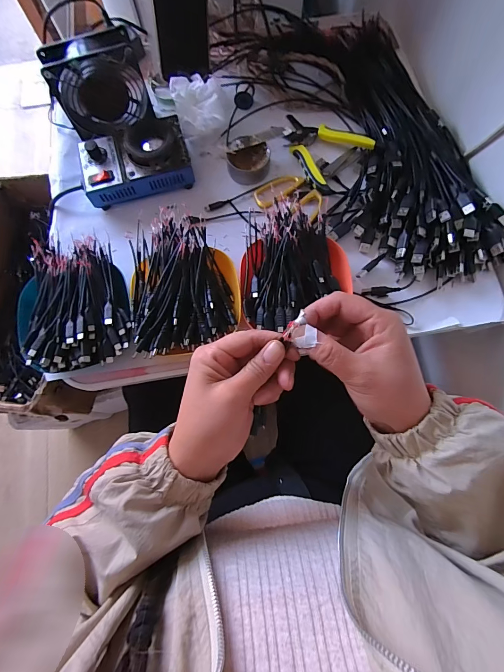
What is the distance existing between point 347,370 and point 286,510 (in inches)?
7.13

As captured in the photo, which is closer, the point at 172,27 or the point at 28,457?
the point at 172,27

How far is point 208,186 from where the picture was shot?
0.498 meters

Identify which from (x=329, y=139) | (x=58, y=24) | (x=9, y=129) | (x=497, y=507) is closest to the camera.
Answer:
(x=497, y=507)

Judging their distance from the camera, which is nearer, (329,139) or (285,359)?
(285,359)

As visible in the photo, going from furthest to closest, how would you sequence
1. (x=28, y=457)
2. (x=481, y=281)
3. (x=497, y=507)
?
1. (x=28, y=457)
2. (x=481, y=281)
3. (x=497, y=507)

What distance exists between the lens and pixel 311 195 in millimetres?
467

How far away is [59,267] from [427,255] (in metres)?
0.466

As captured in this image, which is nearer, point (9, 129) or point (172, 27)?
point (172, 27)

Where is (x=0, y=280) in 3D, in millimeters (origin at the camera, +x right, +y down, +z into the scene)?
(-524, -117, 699)

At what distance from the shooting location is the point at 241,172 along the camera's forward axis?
491 millimetres

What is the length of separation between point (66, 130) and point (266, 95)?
31.5 cm

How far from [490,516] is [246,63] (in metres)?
0.646

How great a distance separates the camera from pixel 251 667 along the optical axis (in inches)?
7.47

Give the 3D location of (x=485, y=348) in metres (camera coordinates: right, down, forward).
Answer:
(0.345, 0.018, 0.494)

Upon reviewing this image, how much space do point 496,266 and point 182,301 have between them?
40.9cm

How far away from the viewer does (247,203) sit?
0.485m

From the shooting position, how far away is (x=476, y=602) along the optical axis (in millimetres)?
203

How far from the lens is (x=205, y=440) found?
24.6 centimetres

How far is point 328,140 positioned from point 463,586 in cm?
53.3

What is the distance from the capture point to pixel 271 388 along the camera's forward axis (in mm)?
279

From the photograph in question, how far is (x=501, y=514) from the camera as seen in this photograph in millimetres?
251

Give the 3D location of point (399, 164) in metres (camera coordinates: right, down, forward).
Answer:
(0.196, -0.227, 0.444)
